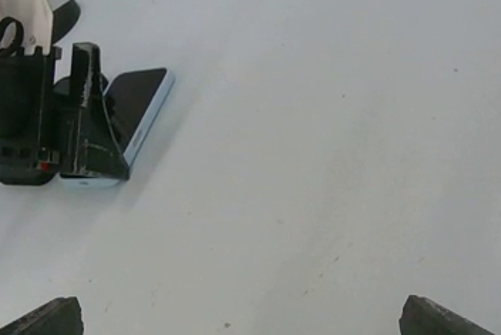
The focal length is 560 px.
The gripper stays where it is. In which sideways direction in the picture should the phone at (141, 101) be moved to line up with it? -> right
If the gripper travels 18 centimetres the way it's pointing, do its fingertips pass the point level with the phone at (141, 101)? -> nope
